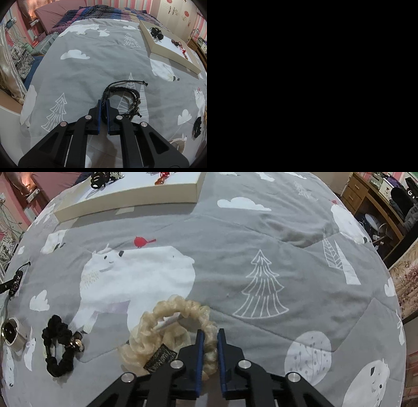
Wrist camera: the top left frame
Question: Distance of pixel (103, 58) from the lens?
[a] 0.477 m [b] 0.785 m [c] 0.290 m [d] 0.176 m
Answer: [d] 0.176 m

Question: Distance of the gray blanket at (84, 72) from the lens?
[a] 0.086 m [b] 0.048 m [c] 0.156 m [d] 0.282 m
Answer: [c] 0.156 m

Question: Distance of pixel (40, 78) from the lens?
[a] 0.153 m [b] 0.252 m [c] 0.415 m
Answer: [a] 0.153 m

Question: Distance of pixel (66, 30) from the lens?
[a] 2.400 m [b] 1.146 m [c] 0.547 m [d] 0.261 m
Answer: [d] 0.261 m

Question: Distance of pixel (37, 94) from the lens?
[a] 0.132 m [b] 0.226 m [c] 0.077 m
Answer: [a] 0.132 m

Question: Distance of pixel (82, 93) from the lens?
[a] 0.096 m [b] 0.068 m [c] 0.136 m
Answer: [c] 0.136 m

